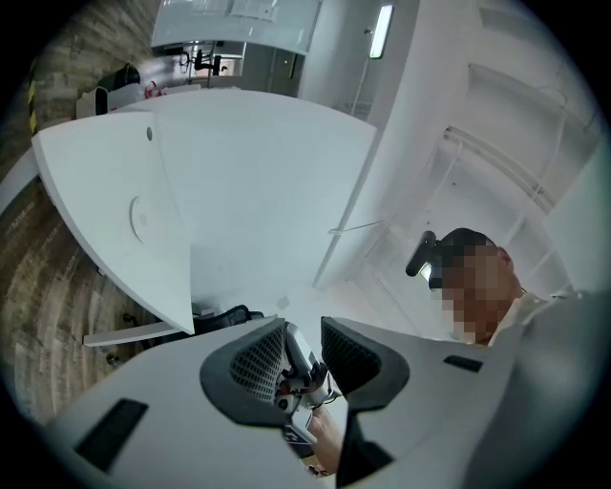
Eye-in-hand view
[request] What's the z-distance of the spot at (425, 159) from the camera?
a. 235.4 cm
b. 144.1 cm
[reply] b
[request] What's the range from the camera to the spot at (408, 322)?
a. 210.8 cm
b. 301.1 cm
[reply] a
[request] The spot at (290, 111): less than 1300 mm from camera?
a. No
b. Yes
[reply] b
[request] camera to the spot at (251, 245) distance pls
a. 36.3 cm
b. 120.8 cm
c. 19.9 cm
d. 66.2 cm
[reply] b
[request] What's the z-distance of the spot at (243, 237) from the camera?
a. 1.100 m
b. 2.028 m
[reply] a
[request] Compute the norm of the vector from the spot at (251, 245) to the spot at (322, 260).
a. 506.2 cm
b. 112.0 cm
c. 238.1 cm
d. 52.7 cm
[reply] b
